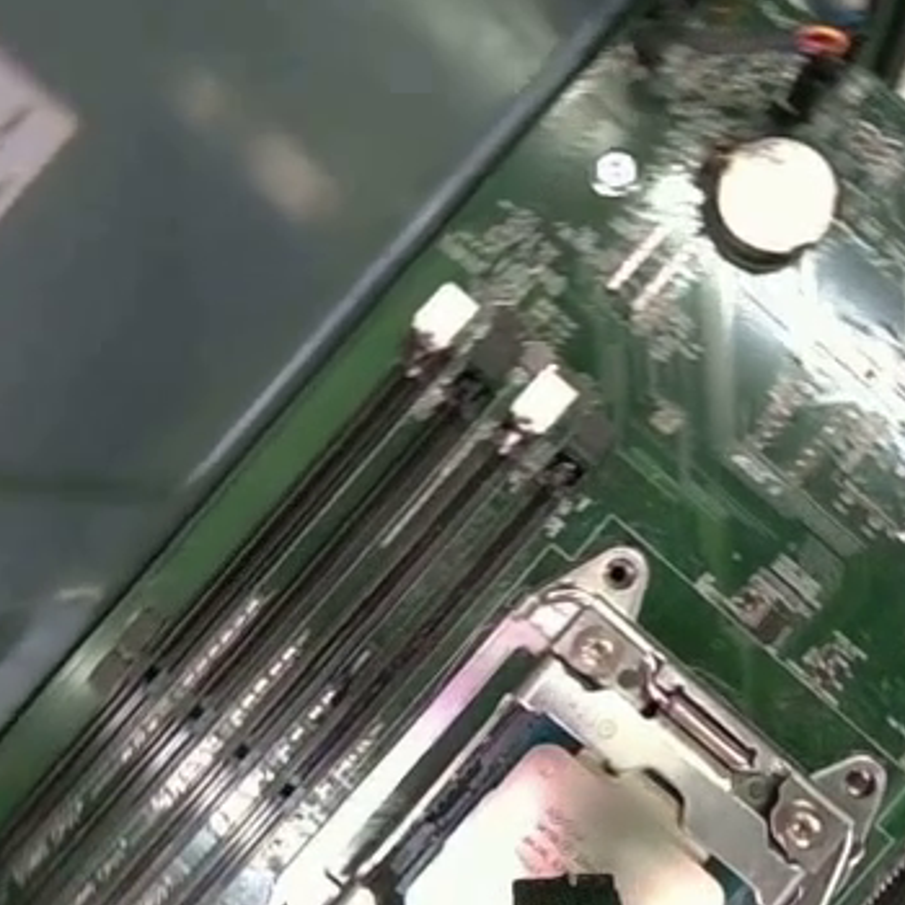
Input: Look at the cpu at pixel column 541, row 820: is the coin battery at pixel column 774, row 195 to its left or its right in the photo?
Output: right
Input: Take the coin battery at pixel column 774, row 195 as the reference point: in the frame, is the cpu at pixel column 541, row 820 up or down from it?
Output: down
Input: I'm curious, is the coin battery at pixel column 774, row 195 narrower than 4 cm?
Output: Yes
